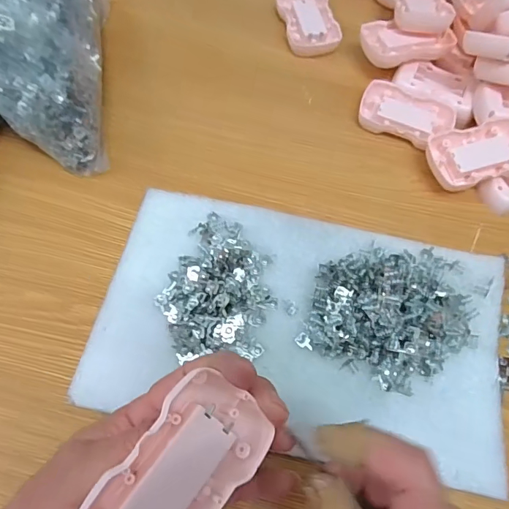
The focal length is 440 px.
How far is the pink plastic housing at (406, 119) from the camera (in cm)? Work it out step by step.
Endpoints: (364, 91), (454, 128)
Real span ≈ 9.4 cm
Span in the image = sqrt((454 - 364)^2 + (128 - 91)^2) = 97 px
Depth = focal length * real span / span in the image = 440 * 9.4 / 97 = 42.6 cm
